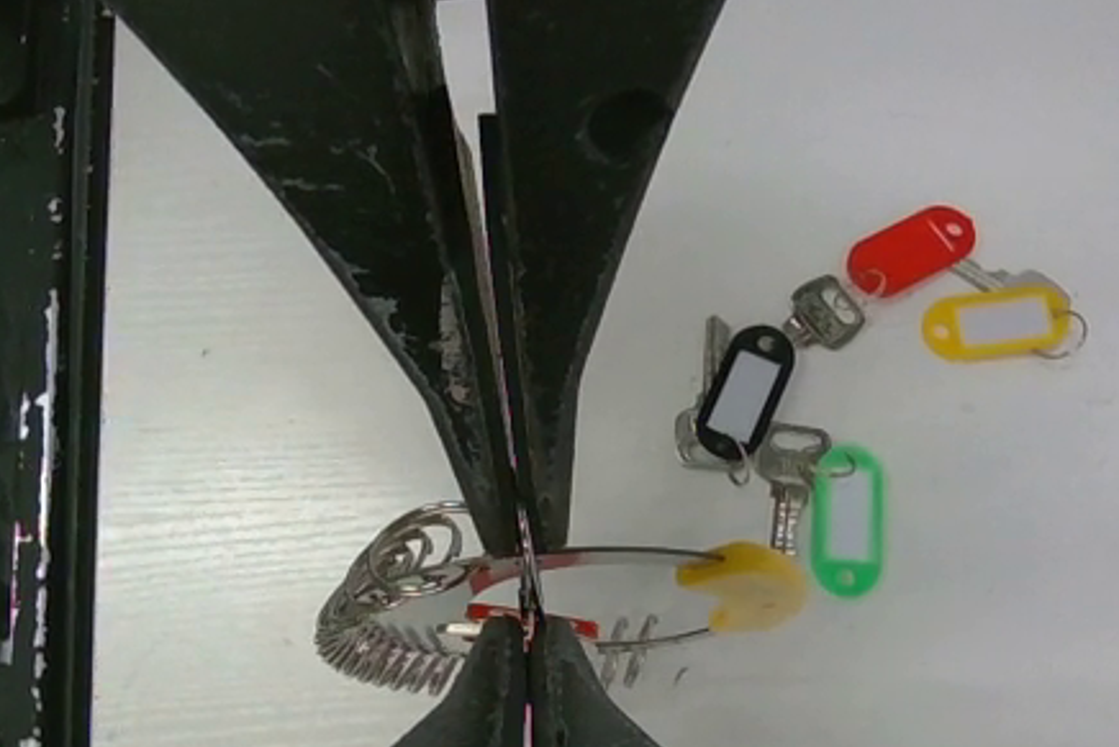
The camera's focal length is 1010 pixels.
The length of the yellow-tagged key at (1015, 319) is what (meters)? No need to be exact.
0.05 m

Measure the green tag for me, longest side. In meters, please. No need to be exact.
0.05 m

How wide is the yellow-tagged key at (1015, 319) where the fingers would close on it (meters)? No need to be exact.
0.02 m

How wide is the green tag from the gripper's point of view (meters)? No need to be exact.
0.02 m

